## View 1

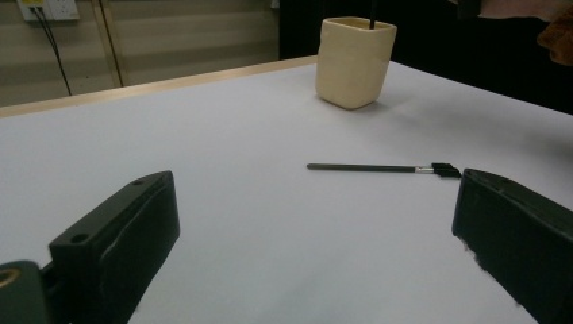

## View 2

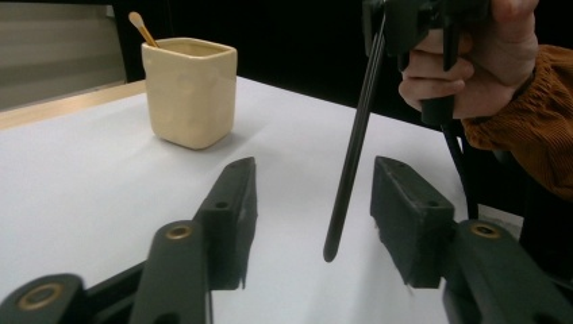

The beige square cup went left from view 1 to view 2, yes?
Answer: yes
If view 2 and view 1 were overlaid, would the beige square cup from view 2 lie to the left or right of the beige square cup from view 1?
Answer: left
